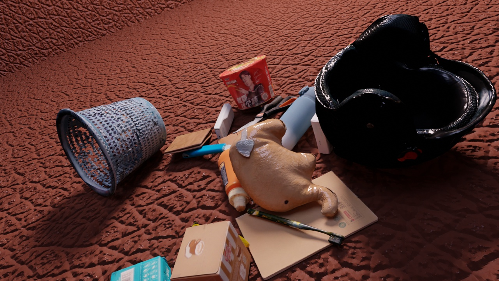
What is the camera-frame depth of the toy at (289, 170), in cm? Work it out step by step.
Opposite edges: (273, 118), (326, 216)
True size parallel to the image plane ≈ 20.2 cm
Apparent size = √((326 - 273)² + (216 - 118)²) = 111 px
Focal length ≈ 360 px
Distance = focal length × true size / apparent size = 360 × 20.2 / 111 = 65.5 cm
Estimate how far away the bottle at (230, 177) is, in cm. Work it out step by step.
Opposite edges: (220, 154), (244, 210)
True size parallel to the image plane ≈ 12.3 cm
Apparent size = √((244 - 220)² + (210 - 154)²) = 61 px
Distance = focal length × true size / apparent size = 360 × 12.3 / 61 = 72.6 cm
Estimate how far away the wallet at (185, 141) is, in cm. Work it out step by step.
Opposite edges: (164, 154), (211, 128)
True size parallel to the image plane ≈ 13.8 cm
Apparent size = √((211 - 164)² + (154 - 128)²) = 54 px
Distance = focal length × true size / apparent size = 360 × 13.8 / 54 = 92.0 cm
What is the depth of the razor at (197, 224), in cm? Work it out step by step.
Opposite edges: (193, 222), (249, 243)
True size parallel to the image plane ≈ 10.5 cm
Apparent size = √((249 - 193)² + (243 - 222)²) = 60 px
Distance = focal length × true size / apparent size = 360 × 10.5 / 60 = 63.0 cm
